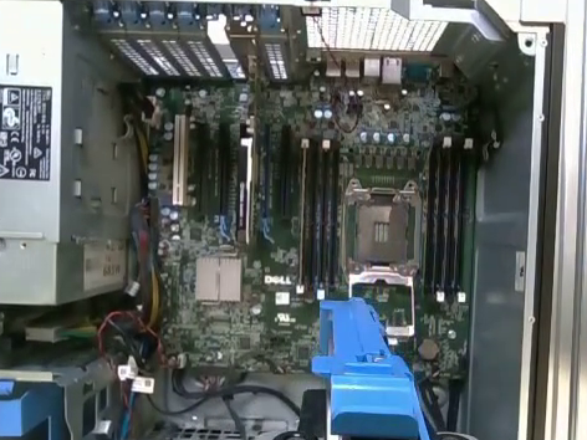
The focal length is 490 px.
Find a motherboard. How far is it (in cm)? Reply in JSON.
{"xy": [323, 189], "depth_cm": 48.7}
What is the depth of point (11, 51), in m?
0.335
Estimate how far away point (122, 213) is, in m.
0.451
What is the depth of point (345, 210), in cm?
48.8
